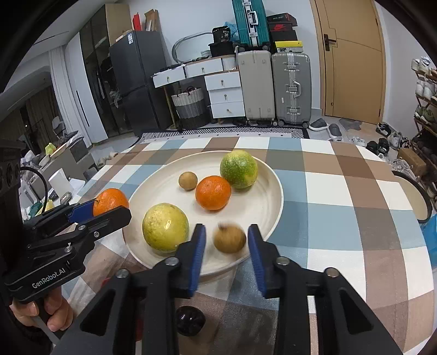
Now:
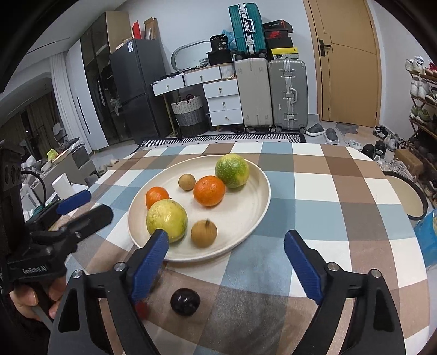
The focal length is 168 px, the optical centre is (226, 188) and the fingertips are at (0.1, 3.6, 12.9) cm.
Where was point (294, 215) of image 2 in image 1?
[307, 220]
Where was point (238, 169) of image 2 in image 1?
[246, 168]
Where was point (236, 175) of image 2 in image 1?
[244, 175]
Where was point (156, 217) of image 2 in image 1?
[155, 225]
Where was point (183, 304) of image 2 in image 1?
[187, 323]
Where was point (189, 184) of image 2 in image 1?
[190, 183]
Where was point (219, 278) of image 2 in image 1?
[226, 294]
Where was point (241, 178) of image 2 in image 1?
[250, 179]
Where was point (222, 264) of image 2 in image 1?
[229, 277]
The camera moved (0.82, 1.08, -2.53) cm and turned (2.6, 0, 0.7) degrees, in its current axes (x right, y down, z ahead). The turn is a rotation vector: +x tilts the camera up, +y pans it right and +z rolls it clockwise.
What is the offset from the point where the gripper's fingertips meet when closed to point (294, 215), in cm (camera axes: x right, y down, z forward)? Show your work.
Same point in image 1: (307, 220)
Lens distortion: too large to triangulate
Estimated depth ≈ 20.3 cm
Right of the camera ≈ 8.8 cm
Down from the camera ≈ 3.4 cm
From the fingertips = (right, down, depth) - fingertips = (8.8, 3.4, 20.3) - (0.1, 3.6, 12.9) = (8.7, -0.2, 7.4) cm
If I closed now, would that point be between the fingertips? no
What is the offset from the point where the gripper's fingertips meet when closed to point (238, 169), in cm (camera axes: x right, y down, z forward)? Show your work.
Same point in image 1: (246, 168)
Lens distortion: small
Without the rotation = (246, 168) rotated by (-2.6, 0, -0.7) degrees = (246, 175)
Disparity in x = 246 - 238 = 8 px, too small to triangulate
Estimated depth ≈ 23.1 cm
Right of the camera = (x - centre x) × depth / focal length = (238 - 226) × 23.1 / 168 = 1.7 cm
Down from the camera = (y - centre y) × depth / focal length = (169 - 188) × 23.1 / 168 = -2.6 cm
From the fingertips = (right, down, depth) - fingertips = (1.7, -2.6, 23.1) - (0.1, 3.6, 12.9) = (1.6, -6.2, 10.2) cm
If I closed now, would that point be between the fingertips? no
